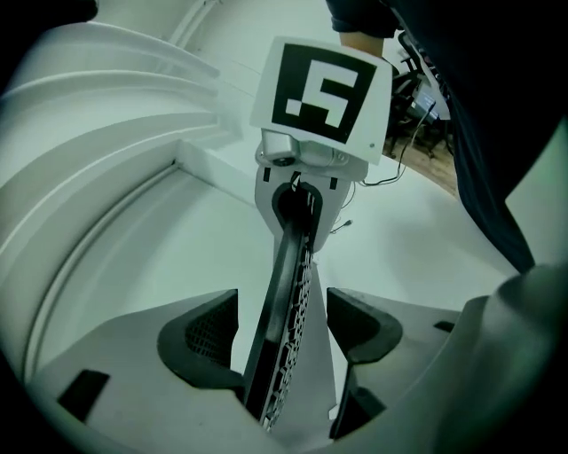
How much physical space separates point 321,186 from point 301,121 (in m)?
0.066

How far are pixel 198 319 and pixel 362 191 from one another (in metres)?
0.724

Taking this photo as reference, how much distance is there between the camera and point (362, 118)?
0.198 feet

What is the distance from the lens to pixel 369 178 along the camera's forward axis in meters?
0.579

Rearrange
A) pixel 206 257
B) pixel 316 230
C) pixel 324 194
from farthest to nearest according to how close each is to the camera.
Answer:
pixel 206 257 > pixel 316 230 > pixel 324 194

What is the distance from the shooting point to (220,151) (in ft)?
2.901

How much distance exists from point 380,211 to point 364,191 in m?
0.155

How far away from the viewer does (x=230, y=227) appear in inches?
29.25

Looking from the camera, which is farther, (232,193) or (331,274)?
(232,193)

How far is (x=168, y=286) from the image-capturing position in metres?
0.395

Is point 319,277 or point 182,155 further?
point 182,155

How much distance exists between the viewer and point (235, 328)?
0.293 ft

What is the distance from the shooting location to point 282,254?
0.119 metres

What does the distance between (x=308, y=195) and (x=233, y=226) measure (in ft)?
2.271

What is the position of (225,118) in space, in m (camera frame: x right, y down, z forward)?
(-0.729, -1.364, 1.343)

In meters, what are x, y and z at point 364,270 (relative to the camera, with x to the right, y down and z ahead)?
(0.293, 0.160, 0.433)

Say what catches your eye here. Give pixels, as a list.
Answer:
- keyboard [288,310]

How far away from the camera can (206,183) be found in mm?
878
